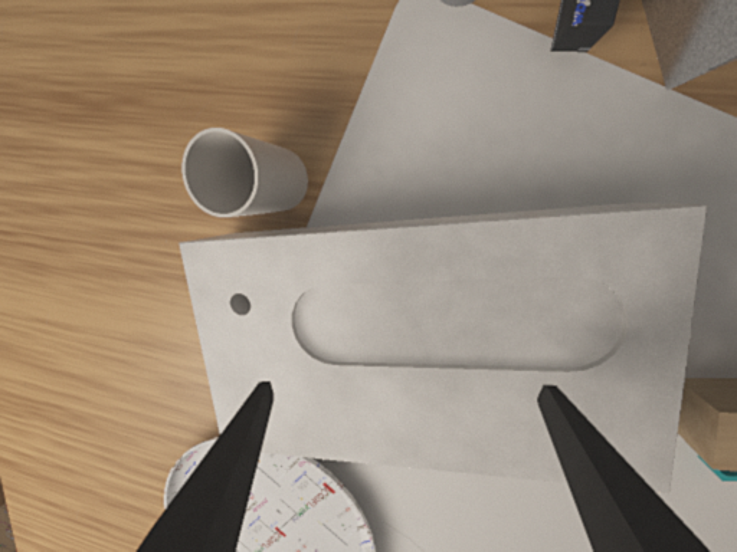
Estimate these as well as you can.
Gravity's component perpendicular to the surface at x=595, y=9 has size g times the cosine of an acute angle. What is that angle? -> roughly 0°
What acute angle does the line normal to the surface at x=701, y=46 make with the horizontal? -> roughly 0°
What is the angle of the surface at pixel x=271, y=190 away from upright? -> roughly 1°
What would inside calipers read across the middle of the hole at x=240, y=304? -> roughly 1.2cm
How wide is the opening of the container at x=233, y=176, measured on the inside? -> roughly 3.3cm
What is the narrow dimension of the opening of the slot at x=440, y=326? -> roughly 4.0cm
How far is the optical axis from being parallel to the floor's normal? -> roughly 19°
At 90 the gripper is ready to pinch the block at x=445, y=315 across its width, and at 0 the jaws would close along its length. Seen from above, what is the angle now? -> roughly 5°
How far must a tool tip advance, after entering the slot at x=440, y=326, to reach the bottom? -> roughly 0.3cm
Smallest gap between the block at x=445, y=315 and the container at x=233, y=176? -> roughly 1.0cm
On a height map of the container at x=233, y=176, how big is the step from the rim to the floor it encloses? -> roughly 4.8cm
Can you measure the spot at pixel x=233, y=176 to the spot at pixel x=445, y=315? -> roughly 12.8cm
